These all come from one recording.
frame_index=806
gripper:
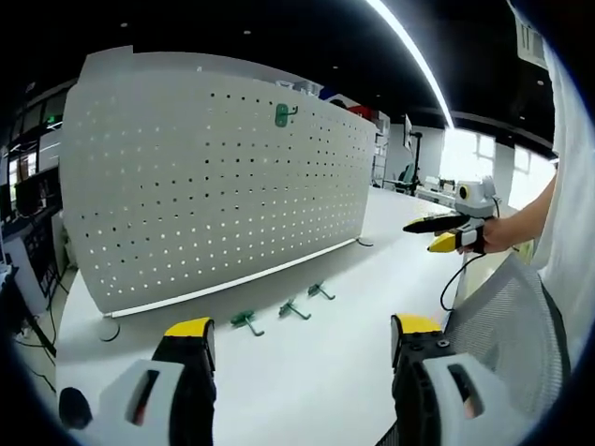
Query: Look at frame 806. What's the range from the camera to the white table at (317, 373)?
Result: 199 millimeters
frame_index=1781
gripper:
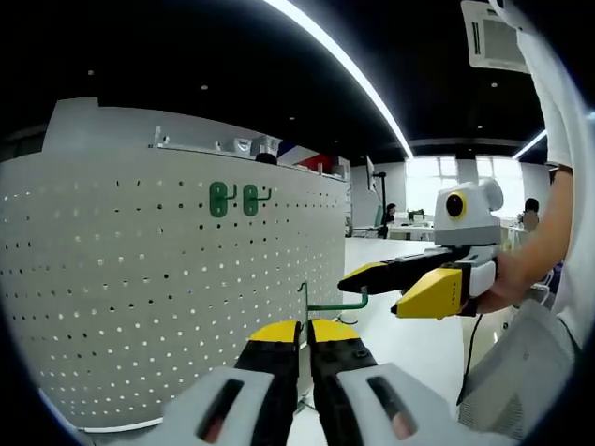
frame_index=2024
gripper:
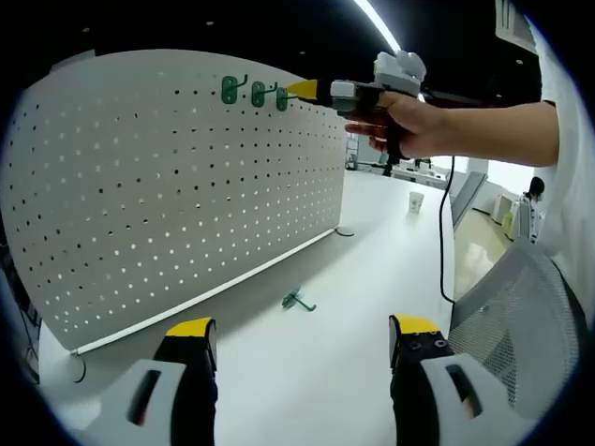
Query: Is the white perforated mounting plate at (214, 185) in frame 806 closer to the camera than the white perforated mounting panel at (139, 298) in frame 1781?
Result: no
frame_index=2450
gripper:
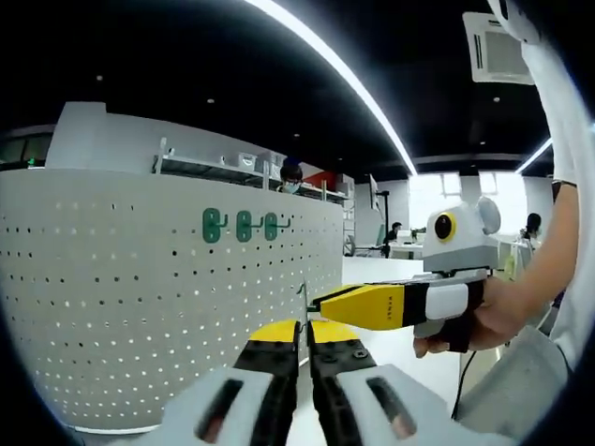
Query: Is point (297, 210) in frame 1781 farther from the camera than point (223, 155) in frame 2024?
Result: yes
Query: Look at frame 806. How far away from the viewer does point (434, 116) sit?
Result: 3733 millimeters
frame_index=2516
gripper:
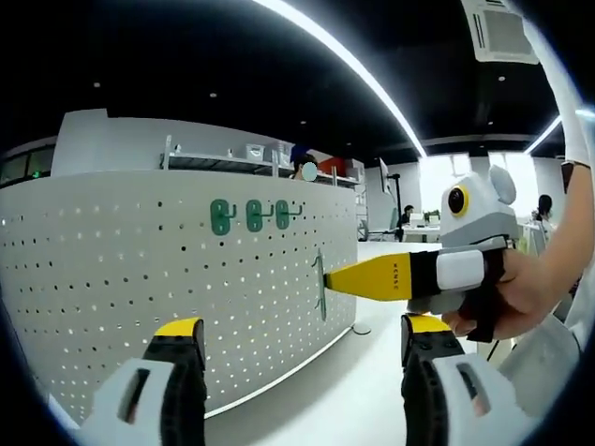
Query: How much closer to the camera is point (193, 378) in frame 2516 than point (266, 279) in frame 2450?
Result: 252 millimeters
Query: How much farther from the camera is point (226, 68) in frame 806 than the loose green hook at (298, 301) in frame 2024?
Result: 1787 millimeters
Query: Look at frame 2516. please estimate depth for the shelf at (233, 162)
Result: 2426 millimeters
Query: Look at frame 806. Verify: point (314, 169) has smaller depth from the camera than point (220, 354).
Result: no
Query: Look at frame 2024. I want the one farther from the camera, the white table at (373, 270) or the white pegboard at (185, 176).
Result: the white table
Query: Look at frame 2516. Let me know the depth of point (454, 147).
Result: 3877 millimeters
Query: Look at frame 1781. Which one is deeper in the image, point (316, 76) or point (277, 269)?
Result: point (316, 76)
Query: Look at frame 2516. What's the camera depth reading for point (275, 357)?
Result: 291 millimeters
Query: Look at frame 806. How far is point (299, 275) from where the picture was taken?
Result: 415 millimeters
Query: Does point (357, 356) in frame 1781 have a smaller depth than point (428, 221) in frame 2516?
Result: yes
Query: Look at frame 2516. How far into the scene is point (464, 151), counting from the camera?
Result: 3897 millimeters
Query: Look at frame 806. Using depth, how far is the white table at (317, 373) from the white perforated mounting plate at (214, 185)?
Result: 303 millimeters
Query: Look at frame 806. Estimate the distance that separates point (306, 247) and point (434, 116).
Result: 5628 millimeters
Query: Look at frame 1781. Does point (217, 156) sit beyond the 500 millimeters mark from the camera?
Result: no
